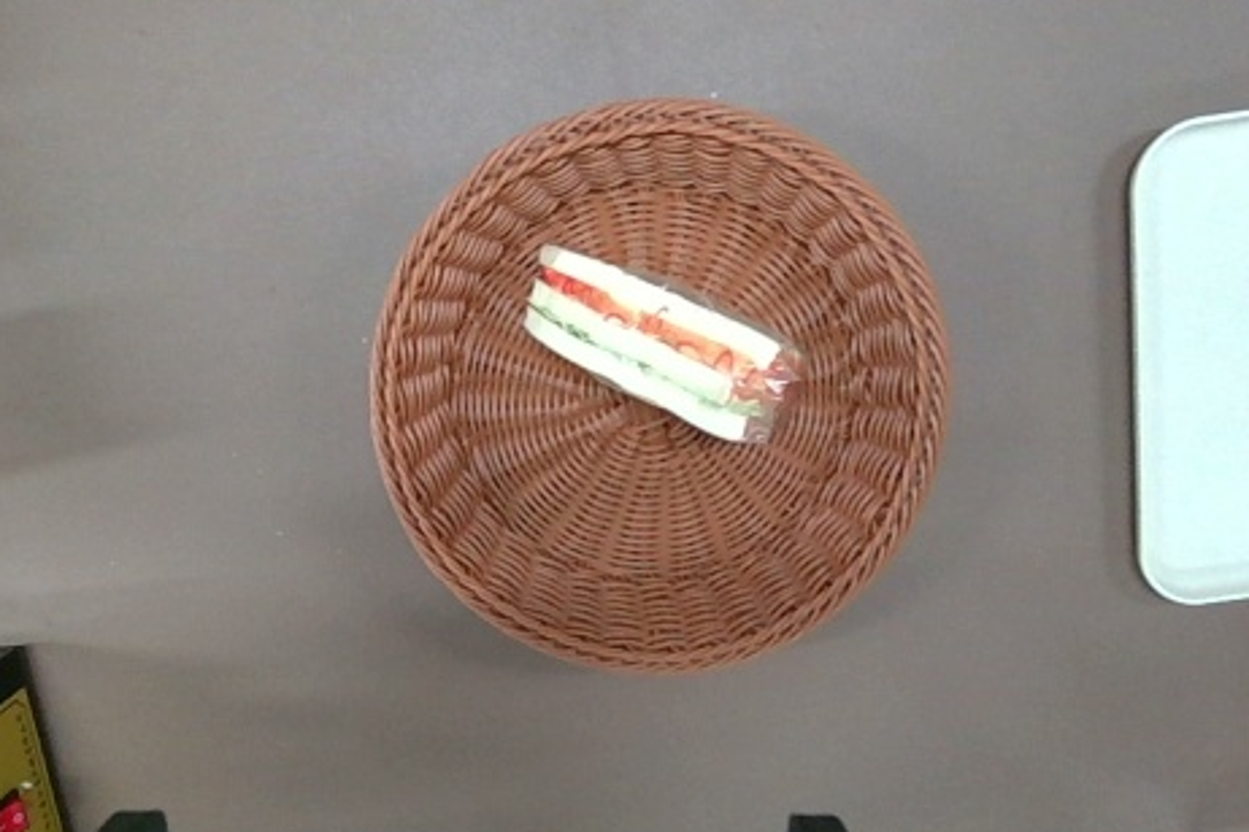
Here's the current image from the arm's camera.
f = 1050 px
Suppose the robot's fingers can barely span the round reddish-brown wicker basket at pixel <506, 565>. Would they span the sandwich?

yes

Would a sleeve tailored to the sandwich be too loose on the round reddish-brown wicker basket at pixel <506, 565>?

no

